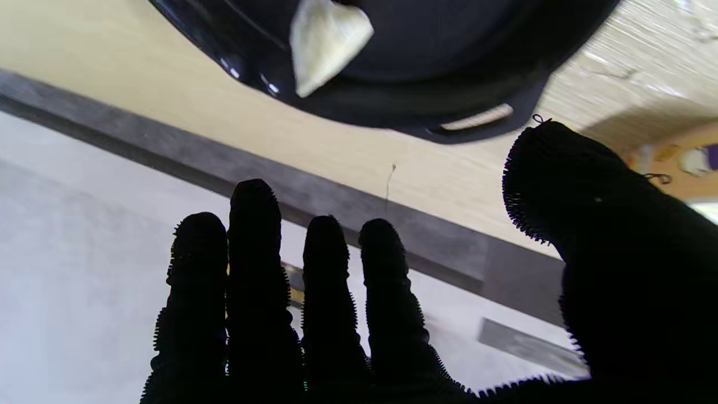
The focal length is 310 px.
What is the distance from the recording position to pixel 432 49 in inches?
7.00

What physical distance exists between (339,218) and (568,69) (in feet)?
1.047

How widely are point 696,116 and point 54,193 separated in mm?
612

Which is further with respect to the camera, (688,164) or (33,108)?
(33,108)

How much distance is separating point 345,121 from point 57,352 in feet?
1.322

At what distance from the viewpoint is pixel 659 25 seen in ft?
0.475

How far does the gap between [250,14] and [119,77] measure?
25.5 centimetres

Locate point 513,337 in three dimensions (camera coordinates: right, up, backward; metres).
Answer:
(0.219, -0.193, -0.447)

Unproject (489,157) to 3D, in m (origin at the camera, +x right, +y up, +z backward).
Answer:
(0.121, 0.041, -0.292)

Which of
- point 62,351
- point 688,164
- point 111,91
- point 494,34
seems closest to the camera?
point 494,34

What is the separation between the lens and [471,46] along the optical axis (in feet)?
0.550

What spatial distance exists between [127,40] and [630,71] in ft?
1.237

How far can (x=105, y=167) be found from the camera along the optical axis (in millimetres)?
397

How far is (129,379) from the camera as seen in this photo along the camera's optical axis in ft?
1.079

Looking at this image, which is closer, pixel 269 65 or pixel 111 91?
pixel 269 65

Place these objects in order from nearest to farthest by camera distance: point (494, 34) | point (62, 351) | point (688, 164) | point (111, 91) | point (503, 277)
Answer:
point (494, 34) < point (688, 164) < point (62, 351) < point (111, 91) < point (503, 277)

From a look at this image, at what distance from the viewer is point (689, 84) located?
0.549ft

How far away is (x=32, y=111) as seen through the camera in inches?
15.85

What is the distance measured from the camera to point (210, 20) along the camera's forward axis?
19.3cm

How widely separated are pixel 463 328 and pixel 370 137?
30.1 cm

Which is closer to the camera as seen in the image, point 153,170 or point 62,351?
point 62,351

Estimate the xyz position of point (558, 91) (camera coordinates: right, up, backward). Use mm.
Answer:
(124, 69, -197)

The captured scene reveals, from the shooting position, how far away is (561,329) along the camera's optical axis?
0.466 m
